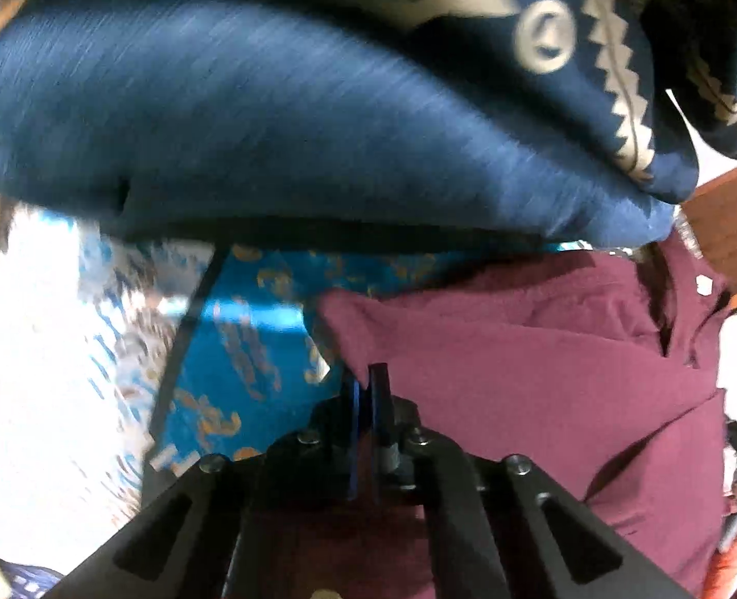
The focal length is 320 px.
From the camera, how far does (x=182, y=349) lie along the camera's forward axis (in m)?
0.106

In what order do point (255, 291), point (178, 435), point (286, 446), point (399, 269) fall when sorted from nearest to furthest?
point (286, 446)
point (178, 435)
point (255, 291)
point (399, 269)

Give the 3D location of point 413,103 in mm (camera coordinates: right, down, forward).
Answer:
(6, -26, 36)

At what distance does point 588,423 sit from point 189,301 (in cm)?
18.8

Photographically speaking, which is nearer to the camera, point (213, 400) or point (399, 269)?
point (213, 400)

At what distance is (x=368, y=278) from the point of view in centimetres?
14.7

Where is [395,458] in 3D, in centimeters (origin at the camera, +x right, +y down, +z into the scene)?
(0.7, 4.1, 7.3)

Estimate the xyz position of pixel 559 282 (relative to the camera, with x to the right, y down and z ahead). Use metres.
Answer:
(0.097, -0.008, 0.139)

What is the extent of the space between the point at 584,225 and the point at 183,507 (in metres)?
0.120

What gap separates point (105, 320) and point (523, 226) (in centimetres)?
14.6

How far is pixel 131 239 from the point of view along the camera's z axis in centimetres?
10.6

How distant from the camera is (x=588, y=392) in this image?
0.121 m

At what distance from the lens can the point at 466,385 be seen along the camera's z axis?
0.378 ft

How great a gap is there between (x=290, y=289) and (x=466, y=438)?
9.5 centimetres

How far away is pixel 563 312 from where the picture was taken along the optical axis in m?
0.135

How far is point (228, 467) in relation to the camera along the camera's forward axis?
0.068m

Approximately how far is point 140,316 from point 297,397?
72 millimetres

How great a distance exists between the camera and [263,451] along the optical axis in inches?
4.32

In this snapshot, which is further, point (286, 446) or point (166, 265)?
point (166, 265)

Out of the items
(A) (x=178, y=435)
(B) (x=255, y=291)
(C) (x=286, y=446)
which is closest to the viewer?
(C) (x=286, y=446)

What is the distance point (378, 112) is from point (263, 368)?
10.7 centimetres

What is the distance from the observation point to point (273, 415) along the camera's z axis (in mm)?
115

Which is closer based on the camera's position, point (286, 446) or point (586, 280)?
point (286, 446)
